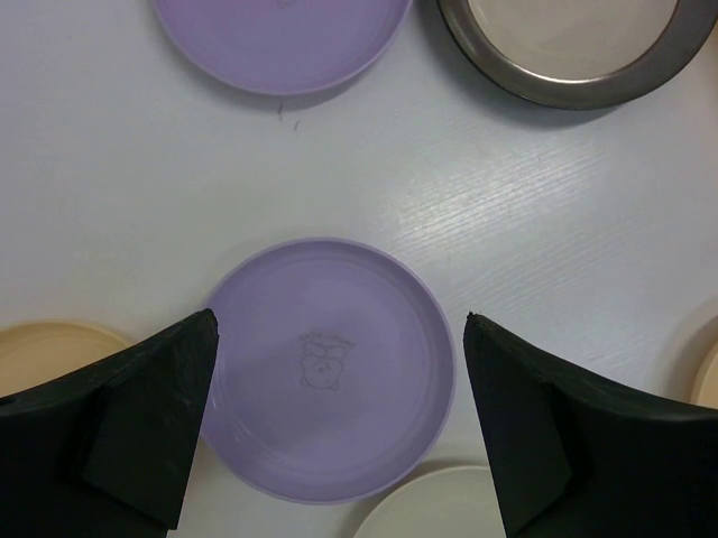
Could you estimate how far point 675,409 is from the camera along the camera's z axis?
66 millimetres

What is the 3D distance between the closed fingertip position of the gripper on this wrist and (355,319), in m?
0.193

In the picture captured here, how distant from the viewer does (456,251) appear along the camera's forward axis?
0.348 meters

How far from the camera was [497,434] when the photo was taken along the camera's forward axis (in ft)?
0.374

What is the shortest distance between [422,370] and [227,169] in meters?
0.218

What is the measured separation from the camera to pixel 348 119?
0.344 metres

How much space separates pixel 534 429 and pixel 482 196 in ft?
0.919

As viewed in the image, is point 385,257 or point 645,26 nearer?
point 385,257

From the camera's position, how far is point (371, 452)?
0.342 m

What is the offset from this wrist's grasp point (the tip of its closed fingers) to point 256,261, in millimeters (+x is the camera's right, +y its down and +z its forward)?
(-74, -24, 182)

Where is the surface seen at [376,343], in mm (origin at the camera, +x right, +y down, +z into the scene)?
(10, 58, 342)

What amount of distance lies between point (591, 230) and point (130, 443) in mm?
356

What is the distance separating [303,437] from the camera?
0.342 meters

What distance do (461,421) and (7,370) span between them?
0.352 m

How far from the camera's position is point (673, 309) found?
0.355 meters

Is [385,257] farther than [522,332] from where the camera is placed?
No

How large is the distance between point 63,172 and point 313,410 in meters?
0.268

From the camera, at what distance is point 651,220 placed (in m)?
0.354

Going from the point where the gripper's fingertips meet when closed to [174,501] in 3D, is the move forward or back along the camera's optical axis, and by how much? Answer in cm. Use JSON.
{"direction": "back", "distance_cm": 3.6}

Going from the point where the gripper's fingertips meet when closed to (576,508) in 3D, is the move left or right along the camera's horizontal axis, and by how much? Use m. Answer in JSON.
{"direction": "right", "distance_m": 0.044}

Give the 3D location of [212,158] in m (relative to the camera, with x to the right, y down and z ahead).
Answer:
(-0.117, -0.086, 0.340)

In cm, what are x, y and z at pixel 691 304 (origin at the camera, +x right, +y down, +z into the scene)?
(26.8, 2.8, 35.6)

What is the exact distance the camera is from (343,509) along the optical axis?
346 millimetres

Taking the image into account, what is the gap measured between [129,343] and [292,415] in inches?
5.43
